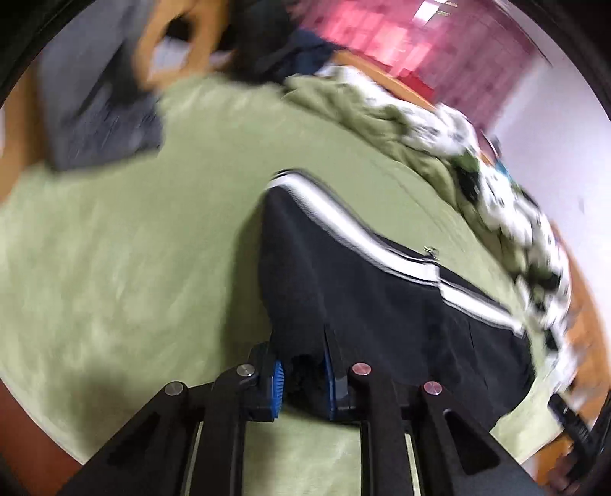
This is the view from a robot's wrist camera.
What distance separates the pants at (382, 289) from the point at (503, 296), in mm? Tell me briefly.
About 610 mm apart.

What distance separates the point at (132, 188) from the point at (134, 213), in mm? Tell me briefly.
About 43 mm apart.

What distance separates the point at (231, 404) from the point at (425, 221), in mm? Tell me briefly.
About 542 mm apart.

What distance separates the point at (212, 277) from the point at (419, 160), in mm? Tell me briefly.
About 760 mm apart.

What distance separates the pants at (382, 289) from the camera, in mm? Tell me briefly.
Its depth is about 252 mm.

